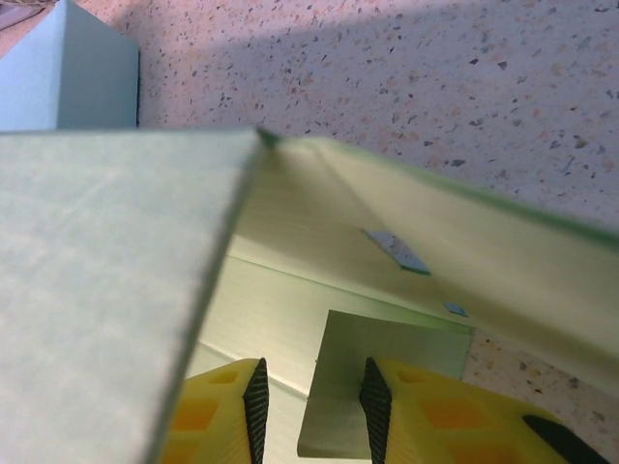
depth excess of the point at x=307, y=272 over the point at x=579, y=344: 4.5 centimetres
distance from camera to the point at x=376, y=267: 12.2 centimetres
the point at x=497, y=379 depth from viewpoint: 10.1 centimetres
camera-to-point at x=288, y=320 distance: 13.9 centimetres
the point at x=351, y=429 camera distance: 10.3 centimetres
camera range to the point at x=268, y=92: 15.9 centimetres
